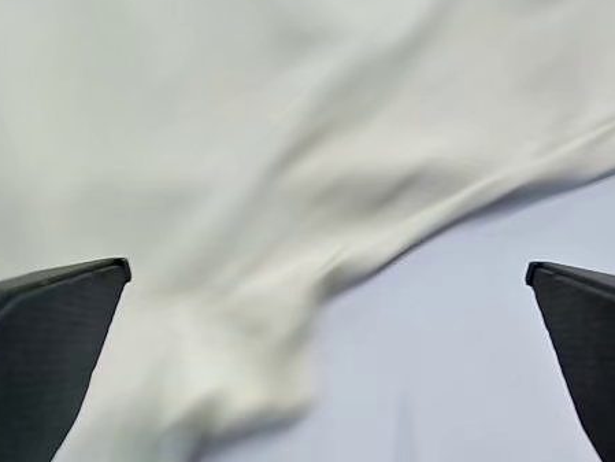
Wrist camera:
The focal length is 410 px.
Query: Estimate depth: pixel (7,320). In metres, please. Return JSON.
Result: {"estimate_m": 0.066}
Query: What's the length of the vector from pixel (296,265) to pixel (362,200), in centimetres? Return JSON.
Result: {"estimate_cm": 4.2}
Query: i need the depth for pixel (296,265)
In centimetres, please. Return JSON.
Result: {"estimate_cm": 18.1}
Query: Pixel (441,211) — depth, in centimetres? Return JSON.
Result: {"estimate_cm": 19.5}
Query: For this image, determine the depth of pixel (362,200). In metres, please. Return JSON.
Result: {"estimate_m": 0.189}
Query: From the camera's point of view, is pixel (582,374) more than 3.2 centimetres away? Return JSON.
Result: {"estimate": true}
